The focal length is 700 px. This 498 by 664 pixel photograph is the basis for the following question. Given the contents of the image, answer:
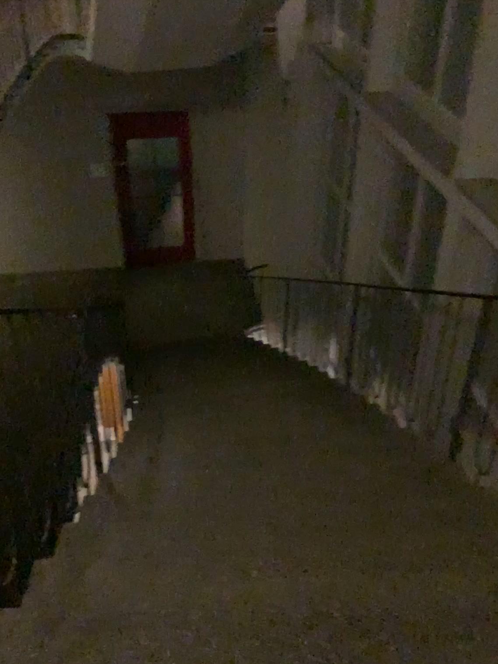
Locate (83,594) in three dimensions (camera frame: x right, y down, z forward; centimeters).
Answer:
(-45, 71, 189)

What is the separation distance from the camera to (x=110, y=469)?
3.18 metres

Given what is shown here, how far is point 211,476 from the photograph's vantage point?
9.82 ft

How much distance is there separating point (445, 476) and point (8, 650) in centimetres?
198

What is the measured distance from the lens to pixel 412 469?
122 inches

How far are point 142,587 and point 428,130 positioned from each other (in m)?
3.37

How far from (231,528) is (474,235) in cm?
217

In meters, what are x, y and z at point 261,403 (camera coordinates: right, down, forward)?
(0.08, 0.48, 4.68)

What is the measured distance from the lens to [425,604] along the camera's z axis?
1842 millimetres

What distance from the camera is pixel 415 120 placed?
4.51 m

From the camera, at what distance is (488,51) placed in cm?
332

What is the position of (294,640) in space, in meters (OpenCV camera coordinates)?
(0.11, 0.73, 1.64)

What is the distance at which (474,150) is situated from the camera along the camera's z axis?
3521 millimetres

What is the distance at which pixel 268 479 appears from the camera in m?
2.93

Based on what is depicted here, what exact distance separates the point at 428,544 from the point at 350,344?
2.77 m

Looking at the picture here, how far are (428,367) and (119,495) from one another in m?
2.26

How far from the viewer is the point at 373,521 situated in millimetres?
2422
